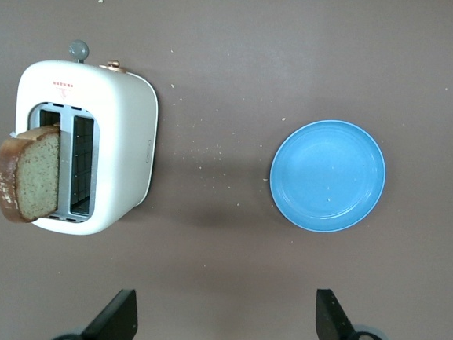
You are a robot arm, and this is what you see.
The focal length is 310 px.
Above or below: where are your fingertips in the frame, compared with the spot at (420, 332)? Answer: above
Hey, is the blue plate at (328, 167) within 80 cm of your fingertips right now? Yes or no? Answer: yes
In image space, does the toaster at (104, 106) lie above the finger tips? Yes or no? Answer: yes
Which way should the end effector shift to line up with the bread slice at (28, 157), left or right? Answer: left
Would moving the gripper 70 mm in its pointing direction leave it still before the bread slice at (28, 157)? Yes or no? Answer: yes
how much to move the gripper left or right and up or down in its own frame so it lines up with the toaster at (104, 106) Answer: left by 6.4 in, then up by 5.3 in
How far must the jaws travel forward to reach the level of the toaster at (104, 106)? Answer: 8.4 in
